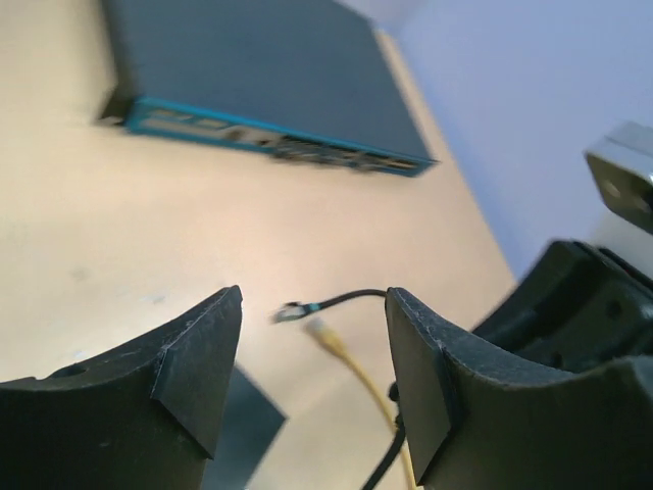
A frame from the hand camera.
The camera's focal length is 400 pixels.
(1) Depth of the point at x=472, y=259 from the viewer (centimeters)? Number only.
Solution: 66.3
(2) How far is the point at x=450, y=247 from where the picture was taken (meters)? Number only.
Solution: 0.623
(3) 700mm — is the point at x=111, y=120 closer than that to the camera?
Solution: yes
